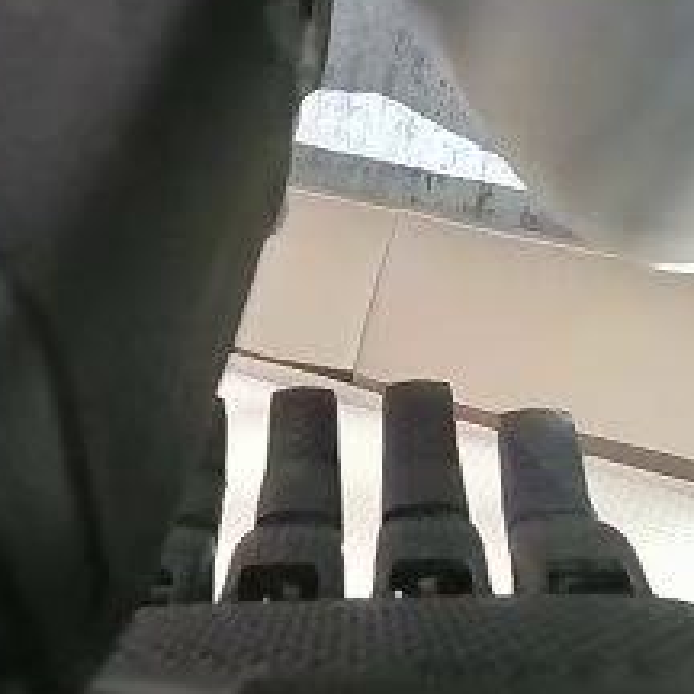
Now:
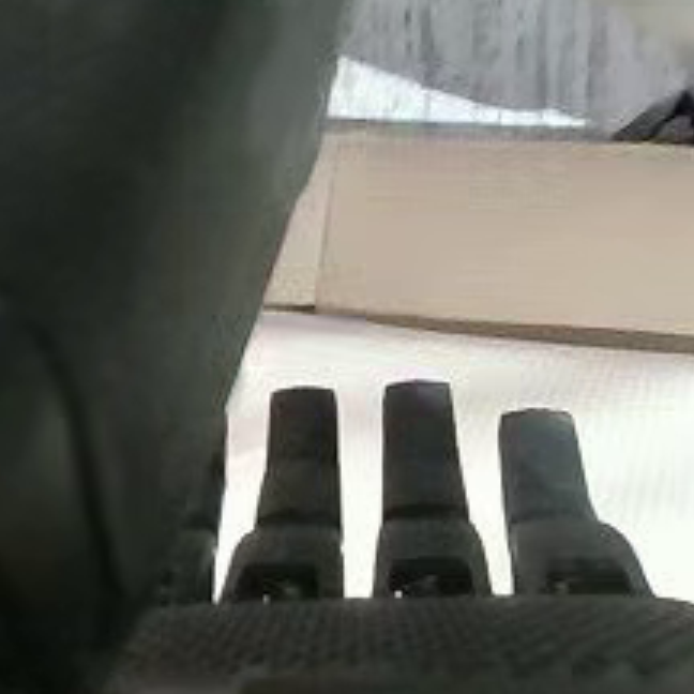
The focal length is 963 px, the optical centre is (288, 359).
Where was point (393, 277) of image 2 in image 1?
[432, 357]
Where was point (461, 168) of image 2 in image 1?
[513, 260]
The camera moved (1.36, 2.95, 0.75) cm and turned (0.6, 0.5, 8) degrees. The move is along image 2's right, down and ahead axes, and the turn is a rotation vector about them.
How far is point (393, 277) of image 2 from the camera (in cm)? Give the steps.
In image 1: (432, 357)
Lens distortion: small
With the camera's turn undone = (432, 357) rotated by (-0.6, -0.5, -8) degrees = (422, 348)
Parallax in y = 348 − 277 = 71 px
Pixels from centre = 348 − 359 = -11 px
Depth = (focal length × move down − pixels from centre × move ahead) / parallax = (963 × 2.95 − (-11) × 0.75) / 71 = (2840.85 − (-8.25)) / 71 = 2849.1 / 71 = 40.1 cm
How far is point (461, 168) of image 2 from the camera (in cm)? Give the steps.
In image 1: (513, 260)
Lens distortion: small
With the camera's turn undone = (513, 260) rotated by (-0.6, -0.5, -8) degrees = (489, 241)
Parallax in y = 241 − 168 = 73 px
Pixels from centre = 241 − 359 = -118 px
Depth = (focal length × move down − pixels from centre × move ahead) / parallax = (963 × 2.95 − (-118) × 0.75) / 73 = (2840.85 − (-88.5)) / 73 = 2929.35 / 73 = 40.1 cm
